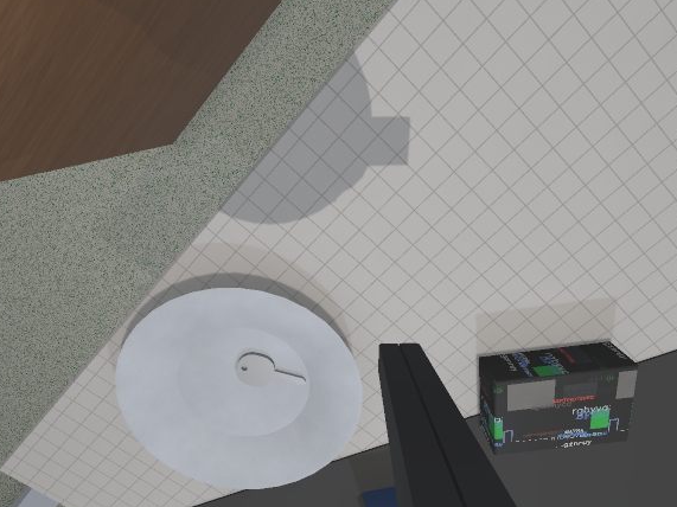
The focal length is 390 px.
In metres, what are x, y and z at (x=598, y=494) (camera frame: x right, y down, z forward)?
(0.200, 0.186, 0.309)

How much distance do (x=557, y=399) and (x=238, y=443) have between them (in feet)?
0.698

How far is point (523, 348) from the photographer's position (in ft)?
0.864

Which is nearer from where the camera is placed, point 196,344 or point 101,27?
point 196,344

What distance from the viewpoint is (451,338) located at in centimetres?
25.9

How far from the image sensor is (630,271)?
0.807ft

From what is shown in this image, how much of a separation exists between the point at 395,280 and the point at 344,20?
0.999 meters

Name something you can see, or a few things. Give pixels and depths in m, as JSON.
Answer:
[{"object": "box", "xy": [556, 397], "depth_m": 0.243}, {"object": "plate", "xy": [228, 414], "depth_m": 0.271}, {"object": "key", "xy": [262, 371], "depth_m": 0.256}]

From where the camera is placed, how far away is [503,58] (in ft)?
0.665

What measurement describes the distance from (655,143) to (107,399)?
37.6 cm

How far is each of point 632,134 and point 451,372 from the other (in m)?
0.175

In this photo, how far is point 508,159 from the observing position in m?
0.220

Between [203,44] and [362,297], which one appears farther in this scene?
[203,44]

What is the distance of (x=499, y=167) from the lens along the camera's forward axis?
222mm

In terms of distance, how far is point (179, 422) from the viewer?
0.267 meters

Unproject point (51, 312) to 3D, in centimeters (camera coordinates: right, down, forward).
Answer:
(-97.0, 19.9, 129.0)

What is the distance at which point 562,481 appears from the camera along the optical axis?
304mm
